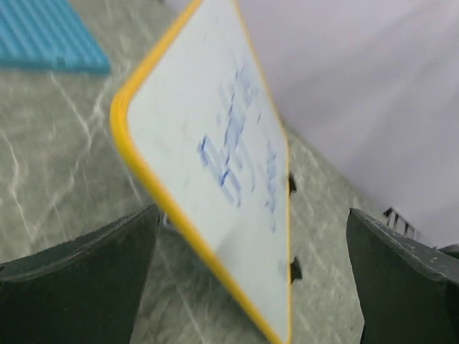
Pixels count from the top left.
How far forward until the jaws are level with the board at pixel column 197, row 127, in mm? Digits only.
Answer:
88
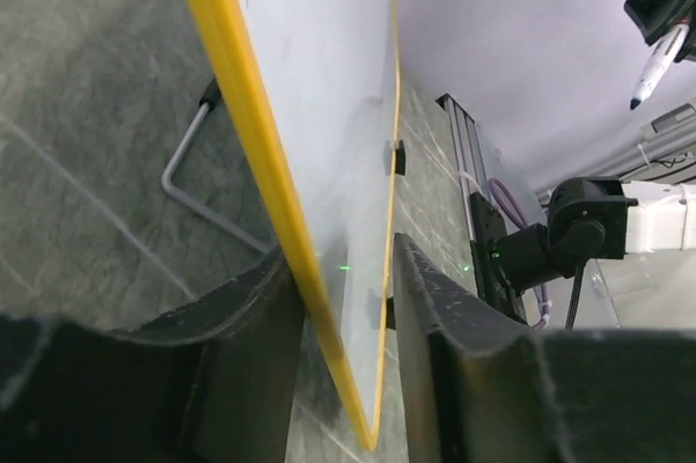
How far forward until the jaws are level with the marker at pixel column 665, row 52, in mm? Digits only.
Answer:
113
